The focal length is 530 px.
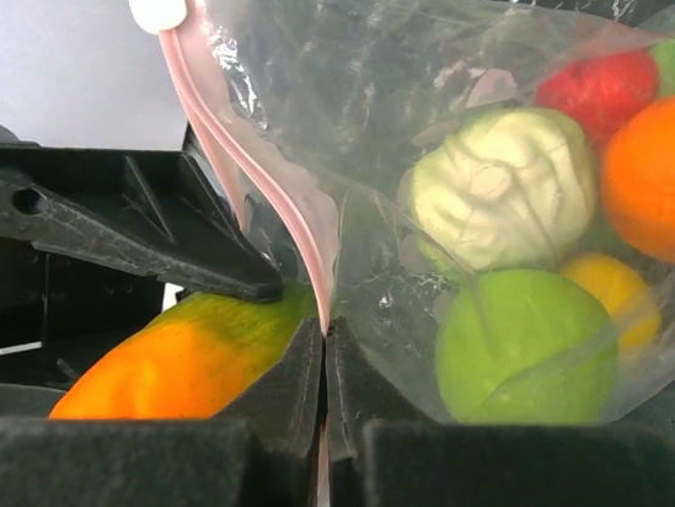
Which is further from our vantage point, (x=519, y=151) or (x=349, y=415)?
(x=519, y=151)

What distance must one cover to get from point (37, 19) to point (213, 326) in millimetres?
618

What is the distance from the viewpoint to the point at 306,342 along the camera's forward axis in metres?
0.119

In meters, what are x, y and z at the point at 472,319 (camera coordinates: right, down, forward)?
(0.061, 0.030, 0.240)

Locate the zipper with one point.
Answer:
(242, 160)

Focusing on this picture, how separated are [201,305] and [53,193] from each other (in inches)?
2.23

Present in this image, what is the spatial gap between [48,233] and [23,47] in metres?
0.581

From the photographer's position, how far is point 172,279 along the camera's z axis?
0.536 ft

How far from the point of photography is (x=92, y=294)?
21.1 centimetres

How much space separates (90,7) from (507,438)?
2.403 feet

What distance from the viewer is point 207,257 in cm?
16.7

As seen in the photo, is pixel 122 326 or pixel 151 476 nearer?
pixel 151 476

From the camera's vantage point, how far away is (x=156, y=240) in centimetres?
16.7

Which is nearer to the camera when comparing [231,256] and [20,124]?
[231,256]

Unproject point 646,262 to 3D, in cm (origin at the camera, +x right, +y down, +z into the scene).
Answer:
(15.5, 0.5, 26.8)

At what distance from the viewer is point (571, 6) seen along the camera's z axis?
0.368 meters

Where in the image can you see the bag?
(499, 92)

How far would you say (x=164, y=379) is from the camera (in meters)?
0.136

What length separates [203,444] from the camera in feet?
0.106

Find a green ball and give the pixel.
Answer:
(523, 346)
